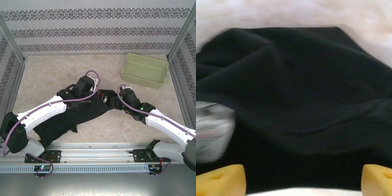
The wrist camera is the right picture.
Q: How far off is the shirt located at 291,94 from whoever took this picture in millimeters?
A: Maybe 205mm.
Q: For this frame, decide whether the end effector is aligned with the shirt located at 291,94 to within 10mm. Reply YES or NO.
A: NO
